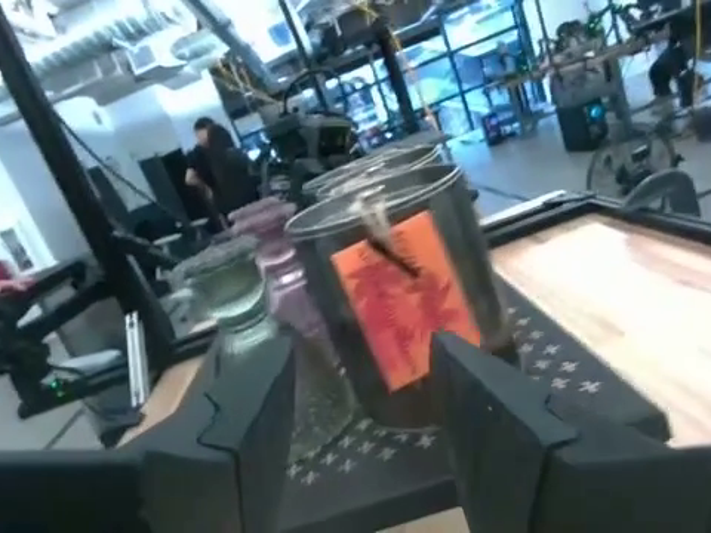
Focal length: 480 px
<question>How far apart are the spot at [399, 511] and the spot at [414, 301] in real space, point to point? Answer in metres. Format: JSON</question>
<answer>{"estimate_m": 0.071}</answer>
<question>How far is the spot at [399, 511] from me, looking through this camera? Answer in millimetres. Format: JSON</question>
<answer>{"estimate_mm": 162}</answer>
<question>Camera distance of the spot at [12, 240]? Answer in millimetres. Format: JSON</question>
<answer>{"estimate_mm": 4250}</answer>
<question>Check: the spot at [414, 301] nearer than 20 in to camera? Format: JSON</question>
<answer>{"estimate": true}</answer>
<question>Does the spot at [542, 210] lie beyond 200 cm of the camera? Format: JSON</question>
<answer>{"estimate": false}</answer>
